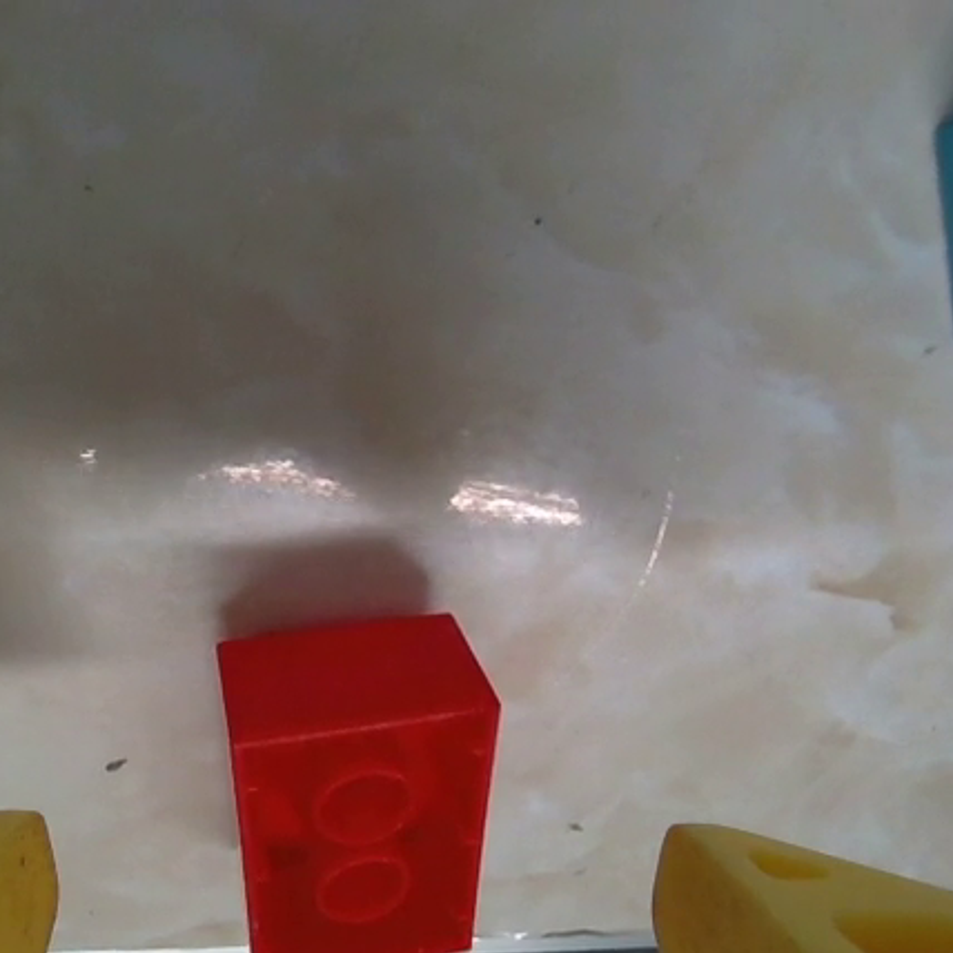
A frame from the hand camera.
<question>fingertips to the red lego at (352,791), forward component along the gripper's pointing direction only, in millimetres?</question>
<answer>13 millimeters</answer>
